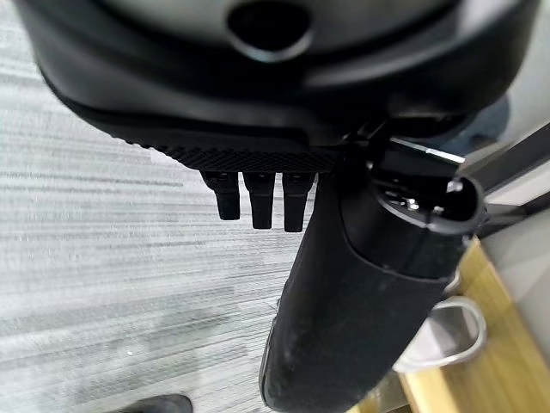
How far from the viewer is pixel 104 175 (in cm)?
56.6

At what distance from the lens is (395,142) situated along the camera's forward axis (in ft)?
0.194

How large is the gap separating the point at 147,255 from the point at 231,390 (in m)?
0.321

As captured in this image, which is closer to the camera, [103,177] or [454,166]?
[454,166]

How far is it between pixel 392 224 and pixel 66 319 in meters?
0.610

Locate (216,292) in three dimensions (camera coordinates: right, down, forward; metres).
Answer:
(-0.156, 0.169, 0.573)

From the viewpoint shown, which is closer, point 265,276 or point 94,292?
point 94,292

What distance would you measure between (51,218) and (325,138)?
64.2cm

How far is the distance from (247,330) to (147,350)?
0.192m

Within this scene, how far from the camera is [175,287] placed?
545 millimetres

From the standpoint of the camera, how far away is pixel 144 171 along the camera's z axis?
603 millimetres

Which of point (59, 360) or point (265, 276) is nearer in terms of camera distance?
point (59, 360)

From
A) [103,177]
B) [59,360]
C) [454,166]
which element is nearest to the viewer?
[454,166]

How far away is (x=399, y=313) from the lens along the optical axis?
65mm

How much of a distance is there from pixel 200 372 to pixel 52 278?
32.5 cm

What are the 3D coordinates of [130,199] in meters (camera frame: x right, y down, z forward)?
(-0.344, -0.037, 0.570)

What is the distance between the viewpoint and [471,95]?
5.1cm

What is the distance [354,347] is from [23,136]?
0.750 meters

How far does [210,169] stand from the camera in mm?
87

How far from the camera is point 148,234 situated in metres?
0.560

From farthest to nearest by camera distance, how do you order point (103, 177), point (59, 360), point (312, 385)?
point (103, 177)
point (59, 360)
point (312, 385)

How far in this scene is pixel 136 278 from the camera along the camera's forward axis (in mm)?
523

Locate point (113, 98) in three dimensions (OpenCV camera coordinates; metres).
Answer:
(-0.035, -0.024, 0.053)
